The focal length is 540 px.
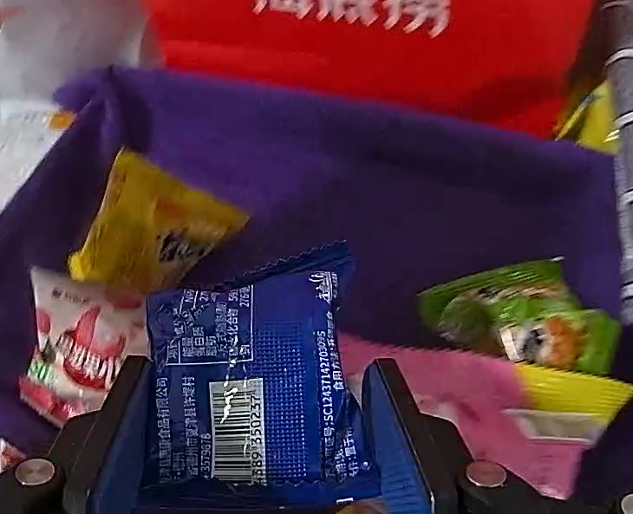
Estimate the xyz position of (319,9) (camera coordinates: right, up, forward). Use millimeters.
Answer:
(3, 117, 235)

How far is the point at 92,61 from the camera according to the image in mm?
295

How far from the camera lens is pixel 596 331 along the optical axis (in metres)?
0.15

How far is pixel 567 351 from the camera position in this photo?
0.16 m

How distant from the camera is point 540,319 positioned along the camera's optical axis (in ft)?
0.56

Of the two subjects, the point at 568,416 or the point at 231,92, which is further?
the point at 231,92

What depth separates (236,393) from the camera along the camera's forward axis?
111 mm

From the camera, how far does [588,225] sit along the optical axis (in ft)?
0.76

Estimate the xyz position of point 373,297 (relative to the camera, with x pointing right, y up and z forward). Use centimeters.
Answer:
(2.5, -1.8, 23.6)

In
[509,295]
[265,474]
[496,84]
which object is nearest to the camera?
[265,474]

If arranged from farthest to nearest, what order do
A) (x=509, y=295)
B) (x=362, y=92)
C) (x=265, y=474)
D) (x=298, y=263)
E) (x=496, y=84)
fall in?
1. (x=362, y=92)
2. (x=496, y=84)
3. (x=509, y=295)
4. (x=298, y=263)
5. (x=265, y=474)

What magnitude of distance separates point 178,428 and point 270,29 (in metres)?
0.21

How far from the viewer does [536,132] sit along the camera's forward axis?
257 millimetres

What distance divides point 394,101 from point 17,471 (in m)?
0.24

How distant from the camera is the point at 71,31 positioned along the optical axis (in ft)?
0.90

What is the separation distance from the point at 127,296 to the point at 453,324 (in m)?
0.13

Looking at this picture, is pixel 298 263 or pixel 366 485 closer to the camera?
pixel 366 485

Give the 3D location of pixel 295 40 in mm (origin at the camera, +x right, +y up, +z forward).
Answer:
(-9, 110, 255)

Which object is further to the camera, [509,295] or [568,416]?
[509,295]

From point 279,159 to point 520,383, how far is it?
181 mm

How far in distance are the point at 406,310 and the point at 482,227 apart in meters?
0.06

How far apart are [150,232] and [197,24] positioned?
5.12 inches

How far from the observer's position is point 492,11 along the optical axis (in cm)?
20.7
